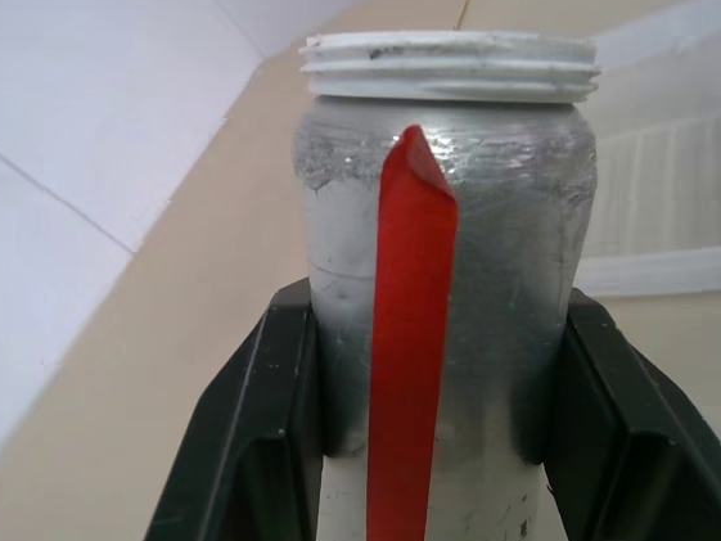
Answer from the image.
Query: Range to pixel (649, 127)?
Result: It's about 202 millimeters away.
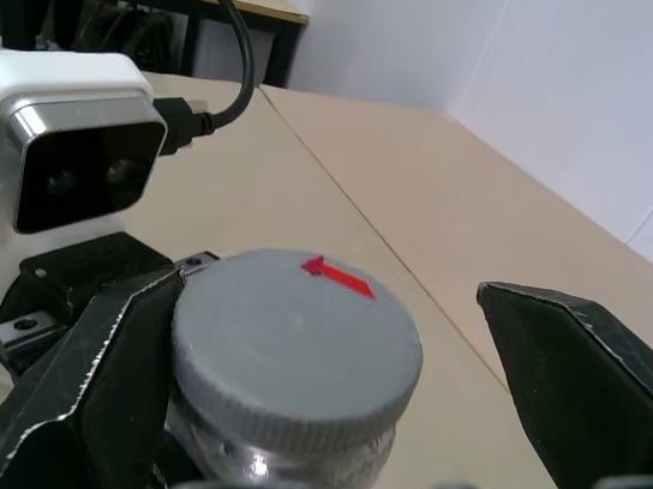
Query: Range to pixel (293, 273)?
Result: It's about 96 millimeters away.
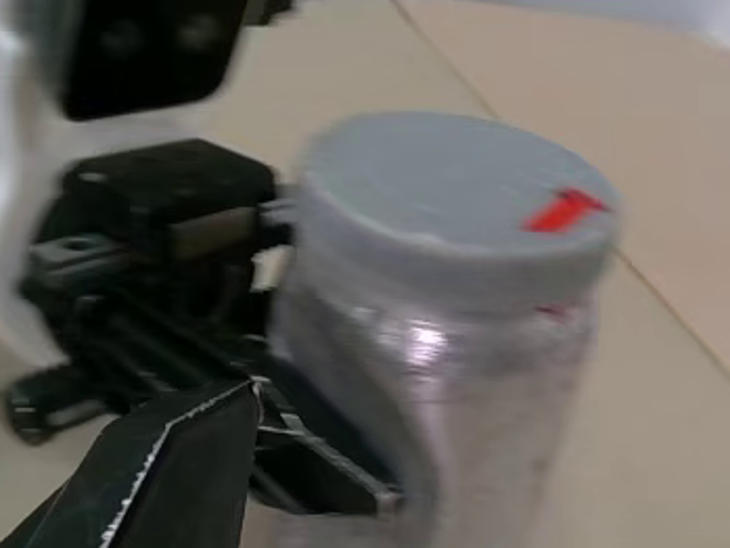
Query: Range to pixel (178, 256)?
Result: It's about 174 millimeters away.
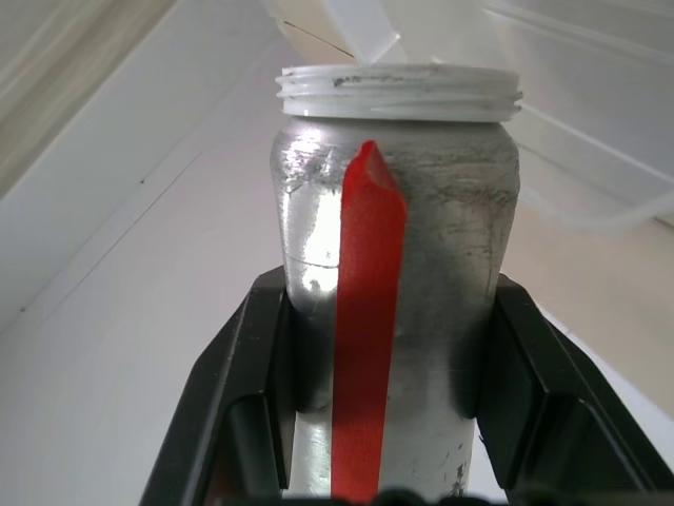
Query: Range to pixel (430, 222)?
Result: It's about 62 millimeters away.
